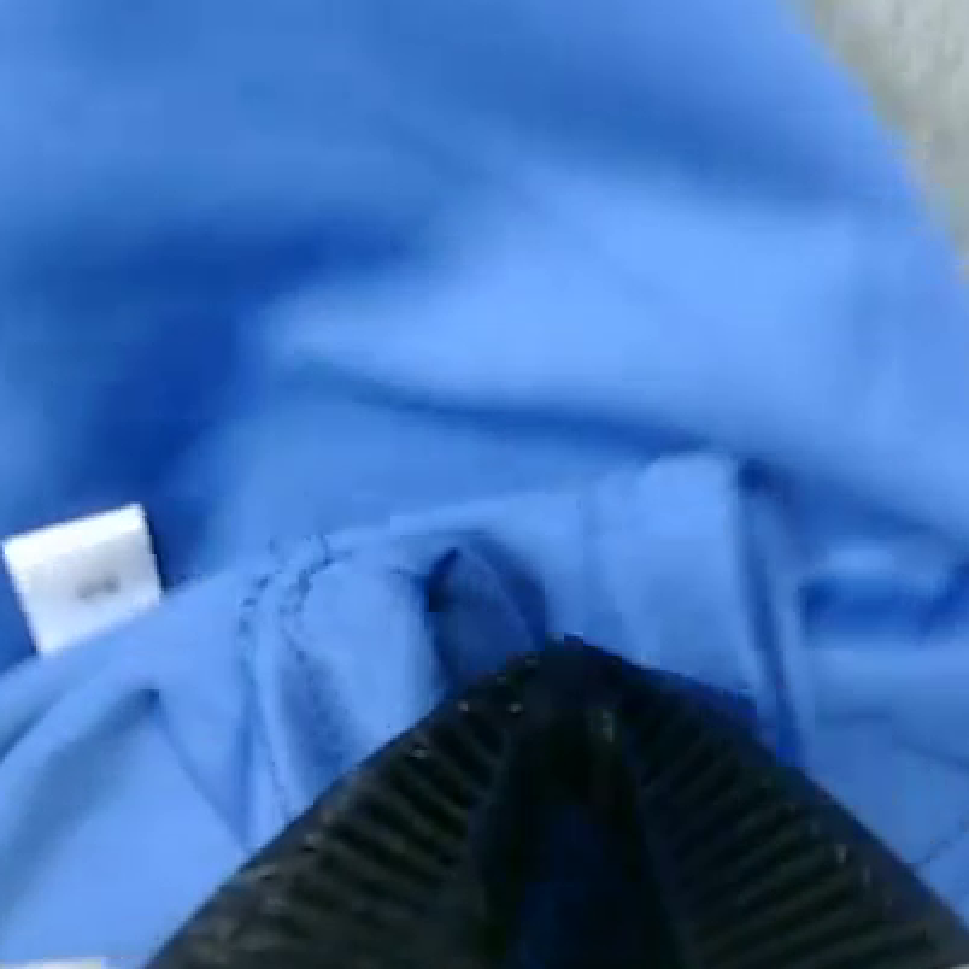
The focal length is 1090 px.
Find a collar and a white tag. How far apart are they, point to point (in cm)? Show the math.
Collar: pixel (685, 538), depth ≈ 12.8 cm
White tag: pixel (90, 574), depth ≈ 13.5 cm
Difference in the image plane ≈ 7.3 cm
Depth difference = 13.5 − 12.8 = 0.7 cm
Straight-line distance = √(difference in the image plane² + depth difference²) = √(7.3² + 0.7²) = 7.3 cm
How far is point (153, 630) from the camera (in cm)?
13.6
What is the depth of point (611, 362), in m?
0.123
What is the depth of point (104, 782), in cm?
14.1
